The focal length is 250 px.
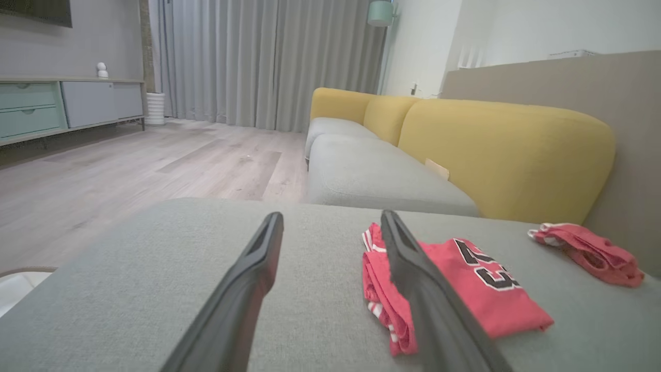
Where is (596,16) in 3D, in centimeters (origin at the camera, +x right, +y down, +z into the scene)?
(118.1, -80.0, 102.1)

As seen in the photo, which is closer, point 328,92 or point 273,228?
point 273,228

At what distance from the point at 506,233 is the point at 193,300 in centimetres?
60.6

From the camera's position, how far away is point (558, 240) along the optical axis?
0.49 meters

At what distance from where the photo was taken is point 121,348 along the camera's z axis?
226 mm

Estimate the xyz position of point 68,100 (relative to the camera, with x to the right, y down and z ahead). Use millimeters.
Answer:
(-1833, -673, 1668)

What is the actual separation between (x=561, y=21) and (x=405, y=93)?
1476mm

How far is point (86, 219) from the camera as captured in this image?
3.368 feet

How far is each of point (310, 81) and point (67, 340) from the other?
12.662 ft

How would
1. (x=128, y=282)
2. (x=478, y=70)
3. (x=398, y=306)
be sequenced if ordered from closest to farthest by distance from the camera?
(x=398, y=306), (x=128, y=282), (x=478, y=70)

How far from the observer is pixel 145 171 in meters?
1.60

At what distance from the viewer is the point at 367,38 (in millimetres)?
3481

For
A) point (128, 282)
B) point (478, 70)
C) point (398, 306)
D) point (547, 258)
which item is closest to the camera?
point (398, 306)

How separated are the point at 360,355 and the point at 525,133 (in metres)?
0.84

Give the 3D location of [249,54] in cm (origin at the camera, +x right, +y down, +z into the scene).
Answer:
(-110.3, -195.4, 342.3)

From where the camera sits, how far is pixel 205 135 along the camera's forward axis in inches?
111.44

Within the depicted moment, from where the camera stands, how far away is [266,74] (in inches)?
139.40

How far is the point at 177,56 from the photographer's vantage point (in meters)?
3.36

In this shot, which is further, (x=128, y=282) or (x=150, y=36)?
(x=150, y=36)

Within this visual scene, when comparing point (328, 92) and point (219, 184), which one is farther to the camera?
point (328, 92)

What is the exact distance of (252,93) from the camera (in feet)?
11.88

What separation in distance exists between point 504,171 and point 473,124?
0.28 metres

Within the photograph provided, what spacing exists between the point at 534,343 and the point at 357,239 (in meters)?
0.27
